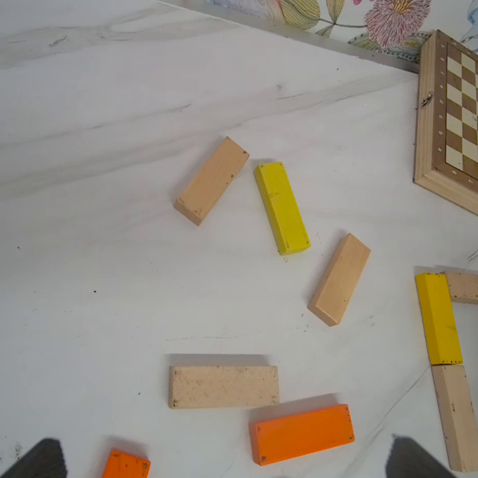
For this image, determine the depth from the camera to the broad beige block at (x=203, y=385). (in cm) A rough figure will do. 27
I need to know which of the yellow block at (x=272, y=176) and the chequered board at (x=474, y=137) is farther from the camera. chequered board
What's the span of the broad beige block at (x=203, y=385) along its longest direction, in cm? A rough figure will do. 9
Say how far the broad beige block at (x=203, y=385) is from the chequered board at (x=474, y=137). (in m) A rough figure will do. 0.45
